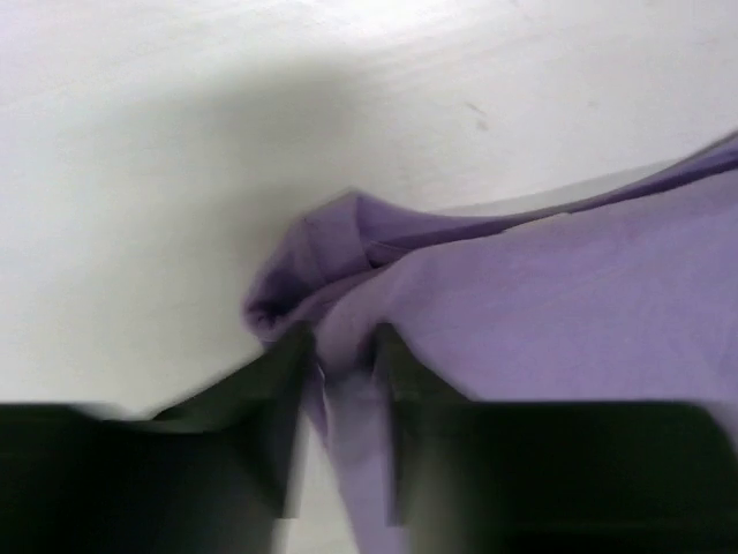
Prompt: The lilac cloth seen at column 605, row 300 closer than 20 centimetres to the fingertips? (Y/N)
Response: Y

